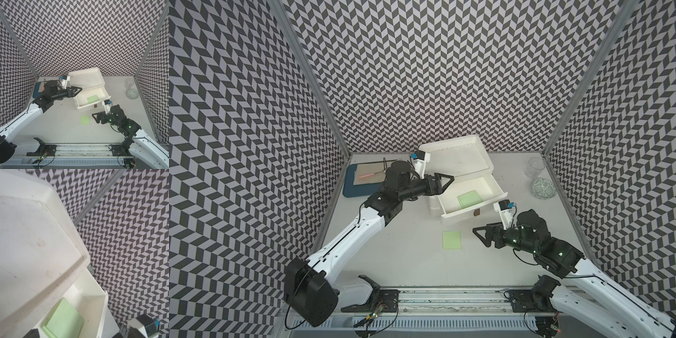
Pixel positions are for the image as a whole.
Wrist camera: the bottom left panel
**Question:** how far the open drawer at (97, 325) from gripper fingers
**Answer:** 16.4 cm.

